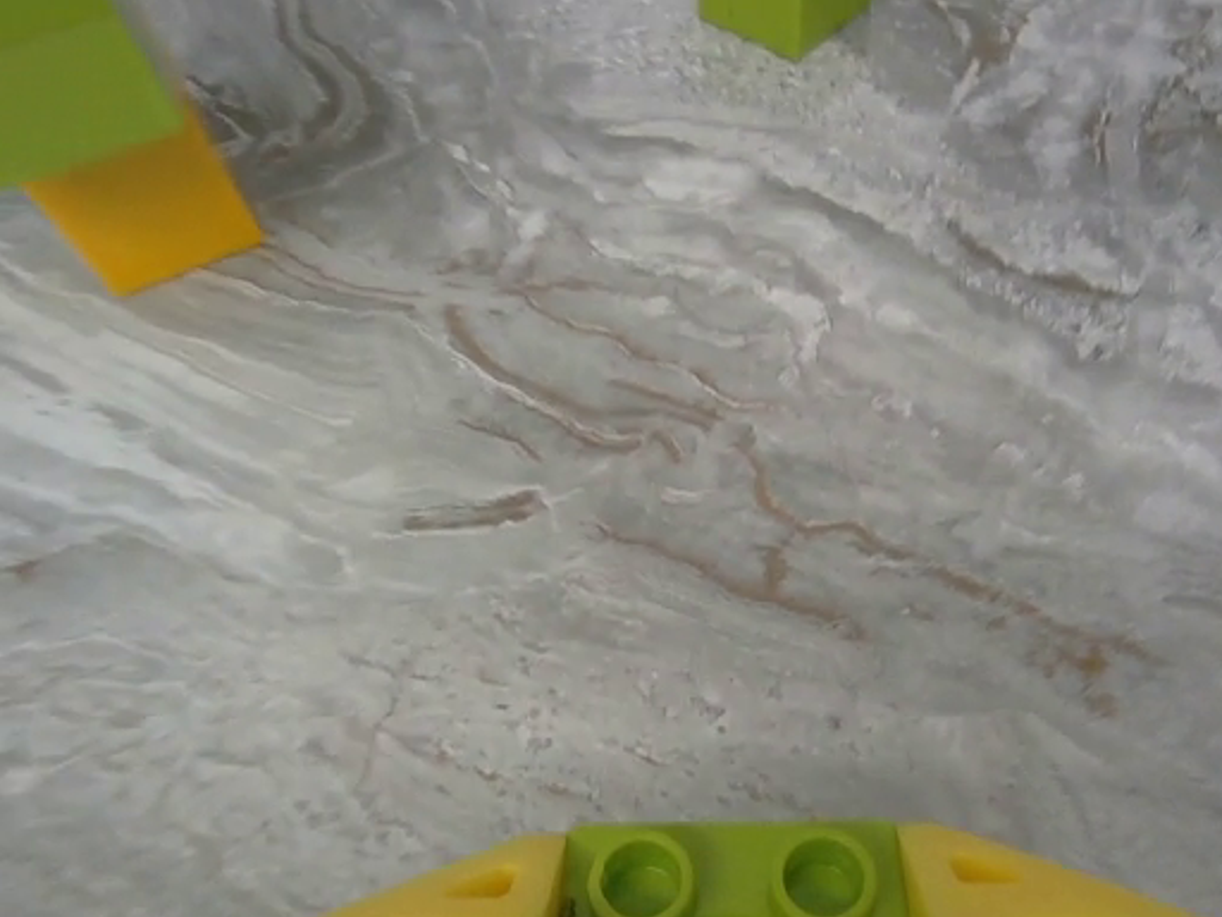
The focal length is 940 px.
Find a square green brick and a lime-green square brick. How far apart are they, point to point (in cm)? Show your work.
Square green brick: at (75, 96), depth ≈ 14.6 cm
Lime-green square brick: at (784, 1), depth ≈ 21.2 cm
Difference in the image plane ≈ 12.8 cm
Depth difference = 21.2 - 14.6 = 6.6 cm
Straight-line distance = √(difference in the image plane² + depth difference²) = √(12.8² + 6.6²) = 14.4 cm
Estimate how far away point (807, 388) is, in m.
0.17
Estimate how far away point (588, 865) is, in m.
0.08
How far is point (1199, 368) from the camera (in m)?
0.17
